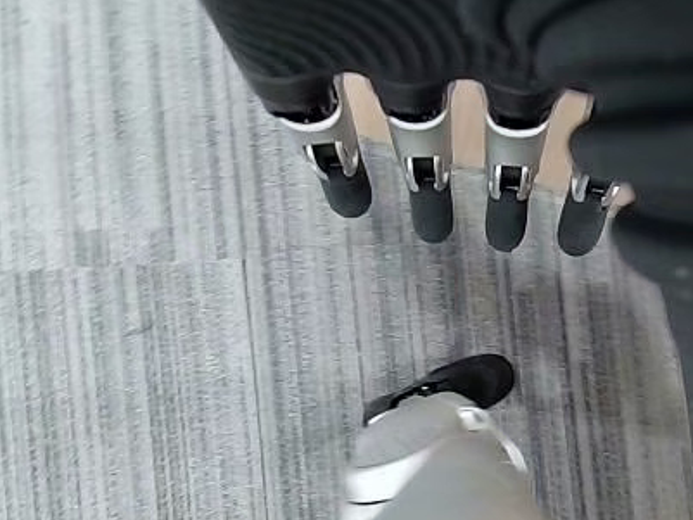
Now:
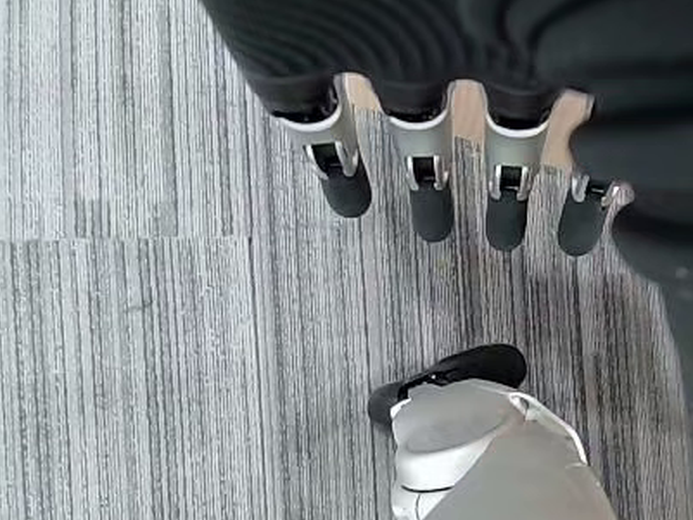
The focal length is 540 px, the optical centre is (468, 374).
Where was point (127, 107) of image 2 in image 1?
[121, 140]
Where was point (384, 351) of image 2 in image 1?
[376, 364]
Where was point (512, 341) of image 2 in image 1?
[500, 351]
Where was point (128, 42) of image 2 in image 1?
[120, 78]
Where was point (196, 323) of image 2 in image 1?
[194, 344]
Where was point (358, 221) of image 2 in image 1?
[347, 241]
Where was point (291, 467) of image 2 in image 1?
[290, 479]
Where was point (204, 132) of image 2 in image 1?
[197, 161]
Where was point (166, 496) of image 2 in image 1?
[171, 511]
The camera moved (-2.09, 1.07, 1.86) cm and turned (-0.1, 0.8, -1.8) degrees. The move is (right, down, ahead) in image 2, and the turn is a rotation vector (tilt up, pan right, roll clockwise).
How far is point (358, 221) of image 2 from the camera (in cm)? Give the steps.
In image 1: (347, 241)
Lens distortion: small
Without the rotation = (347, 241) rotated by (0.1, -0.8, 1.8) degrees = (343, 236)
Disparity in x = 343 - 358 = -15 px
Pixels from centre = 343 - 468 = -125 px
Depth = (focal length * move right - pixels from centre * move ahead) / disparity = (540 * (-2.09) - (-125) * 1.86) / (-15) = (-1128.6 - (-232.5)) / (-15) = -896.1 / (-15) = 59.7 cm
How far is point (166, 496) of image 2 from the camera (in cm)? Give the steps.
In image 1: (171, 511)
Lens distortion: small
Without the rotation = (171, 511) rotated by (0.1, -0.8, 1.8) degrees = (157, 501)
Disparity in x = 157 - 166 = -9 px, too small to triangulate
Estimated depth: about 55.7 cm
